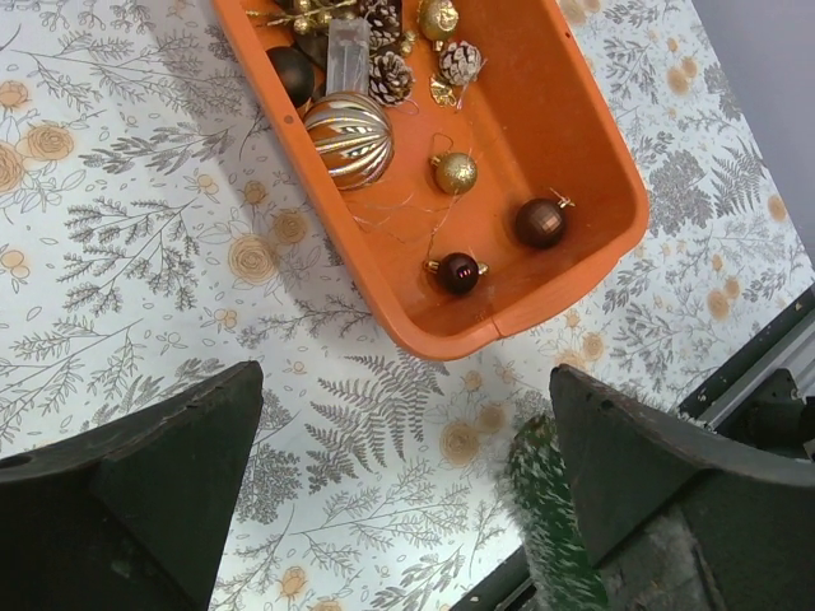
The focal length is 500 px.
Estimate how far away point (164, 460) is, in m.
0.09
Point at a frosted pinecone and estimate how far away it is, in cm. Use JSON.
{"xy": [389, 83], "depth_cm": 42.6}
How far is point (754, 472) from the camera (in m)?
0.07
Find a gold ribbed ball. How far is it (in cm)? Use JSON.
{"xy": [453, 168], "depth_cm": 44.3}
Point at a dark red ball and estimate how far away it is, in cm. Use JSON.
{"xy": [456, 273], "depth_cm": 42.8}
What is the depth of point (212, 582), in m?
0.11
